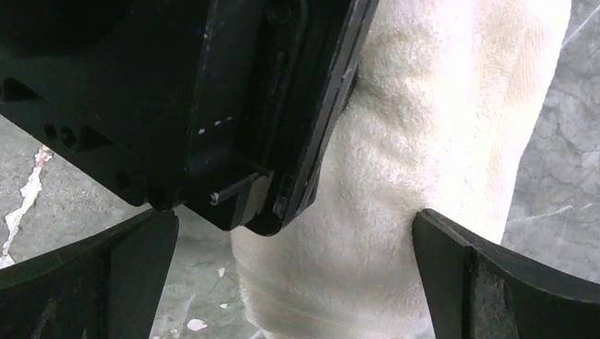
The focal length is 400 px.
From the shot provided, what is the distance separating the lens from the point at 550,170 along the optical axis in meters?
0.218

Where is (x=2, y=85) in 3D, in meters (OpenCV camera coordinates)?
(-0.054, -0.015, 0.073)

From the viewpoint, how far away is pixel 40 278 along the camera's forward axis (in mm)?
80

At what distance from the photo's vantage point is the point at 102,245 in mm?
100

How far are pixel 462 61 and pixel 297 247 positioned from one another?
8.5 cm

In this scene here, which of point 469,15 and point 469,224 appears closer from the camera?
point 469,15

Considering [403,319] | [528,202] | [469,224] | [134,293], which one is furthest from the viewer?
[528,202]

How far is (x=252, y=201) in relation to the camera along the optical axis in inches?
2.60

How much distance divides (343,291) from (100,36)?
0.118 meters

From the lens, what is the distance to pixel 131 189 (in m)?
0.073

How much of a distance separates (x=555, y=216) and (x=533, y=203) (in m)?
0.020

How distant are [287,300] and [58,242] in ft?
0.320

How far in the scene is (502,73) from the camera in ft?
0.528

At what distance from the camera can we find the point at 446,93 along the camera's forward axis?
13.4cm

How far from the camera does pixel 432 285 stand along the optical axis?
12.4cm

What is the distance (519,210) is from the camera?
0.220 metres

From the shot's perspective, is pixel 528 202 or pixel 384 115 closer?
pixel 384 115

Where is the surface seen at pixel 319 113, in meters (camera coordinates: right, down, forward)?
(0.003, -0.009, 0.062)

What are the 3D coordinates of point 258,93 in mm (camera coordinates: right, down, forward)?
(-6, -12, 62)

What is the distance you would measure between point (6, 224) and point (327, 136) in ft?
0.496

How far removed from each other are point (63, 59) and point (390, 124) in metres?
0.098

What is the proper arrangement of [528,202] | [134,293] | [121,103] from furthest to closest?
[528,202], [134,293], [121,103]
